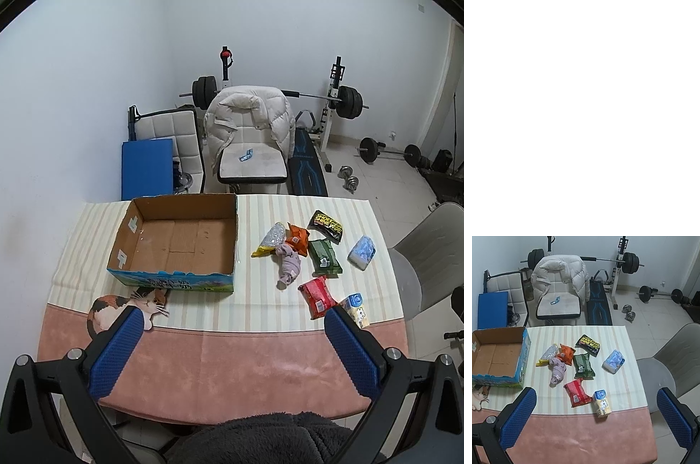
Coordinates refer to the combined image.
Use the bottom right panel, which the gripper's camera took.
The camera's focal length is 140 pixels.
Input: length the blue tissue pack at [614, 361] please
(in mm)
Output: 104 mm
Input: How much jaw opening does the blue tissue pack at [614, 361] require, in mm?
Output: 74 mm
